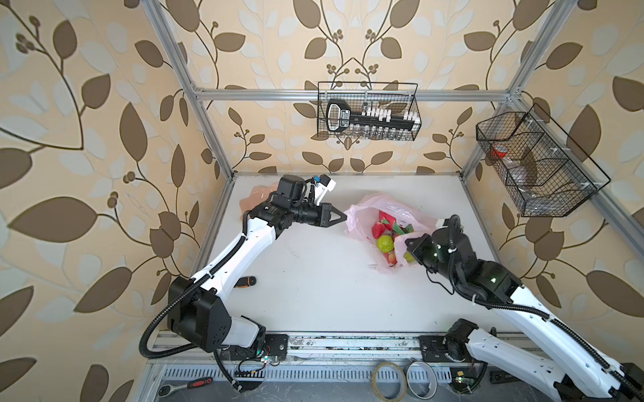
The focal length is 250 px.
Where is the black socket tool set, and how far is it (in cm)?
(396, 126), 86.6 cm
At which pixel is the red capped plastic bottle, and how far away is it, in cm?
(497, 149), 88.7 cm
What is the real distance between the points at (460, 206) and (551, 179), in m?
0.385
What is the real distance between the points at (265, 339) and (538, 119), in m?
1.089
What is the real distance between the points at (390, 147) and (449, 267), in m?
0.730
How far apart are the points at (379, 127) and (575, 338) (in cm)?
71.8
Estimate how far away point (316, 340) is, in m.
0.775
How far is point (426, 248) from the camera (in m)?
0.625
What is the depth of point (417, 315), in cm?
82.2
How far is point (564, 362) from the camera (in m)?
0.423
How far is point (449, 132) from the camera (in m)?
1.079
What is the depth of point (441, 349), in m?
0.746
